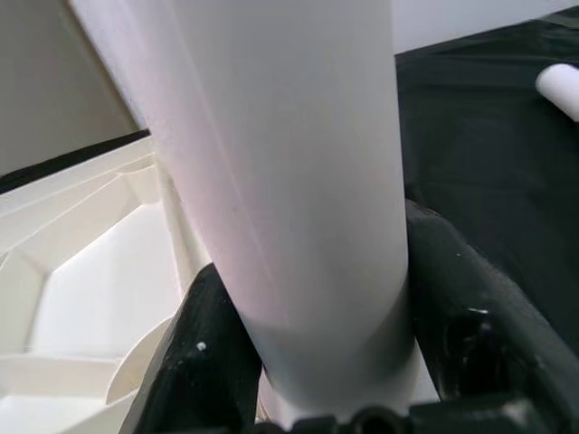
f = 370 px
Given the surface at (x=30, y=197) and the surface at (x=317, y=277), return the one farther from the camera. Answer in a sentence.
Between the surface at (x=30, y=197) and the surface at (x=317, y=277), the more distant from the lens is the surface at (x=30, y=197).

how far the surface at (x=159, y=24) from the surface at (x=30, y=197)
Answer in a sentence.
The estimated distance from the surface at (x=30, y=197) to the surface at (x=159, y=24) is 31.7 cm.

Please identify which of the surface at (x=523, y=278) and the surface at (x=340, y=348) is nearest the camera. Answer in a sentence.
Weighing the surface at (x=523, y=278) against the surface at (x=340, y=348) for camera distance, the nearer is the surface at (x=340, y=348).

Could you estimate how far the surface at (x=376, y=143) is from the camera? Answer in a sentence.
In this image, the depth of the surface at (x=376, y=143) is roughly 5.4 cm.

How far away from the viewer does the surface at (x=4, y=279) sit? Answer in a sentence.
The distance between the lens and the surface at (x=4, y=279) is 23.7 cm.

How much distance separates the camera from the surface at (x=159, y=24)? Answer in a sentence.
The surface at (x=159, y=24) has a depth from the camera of 5.1 cm.

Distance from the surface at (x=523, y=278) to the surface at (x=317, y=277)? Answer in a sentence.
The distance separating the surface at (x=317, y=277) and the surface at (x=523, y=278) is roughly 23.6 cm.

